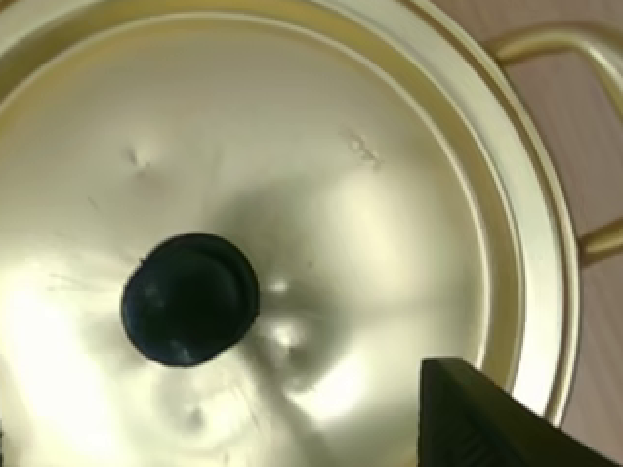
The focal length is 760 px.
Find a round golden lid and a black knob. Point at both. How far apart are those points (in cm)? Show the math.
Round golden lid: at (204, 182), depth ~ 18.0 cm
Black knob: at (190, 296), depth ~ 14.9 cm
Offset in the image plane ~ 2.3 cm
Depth offset = 18.0 - 14.9 = 3.1 cm
Straight-line distance = sqrt(offset in the image plane**2 + depth offset**2) = sqrt(2.3**2 + 3.1**2) = 3.9 cm
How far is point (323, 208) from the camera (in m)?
0.178
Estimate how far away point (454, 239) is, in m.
0.179
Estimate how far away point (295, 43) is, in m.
0.183
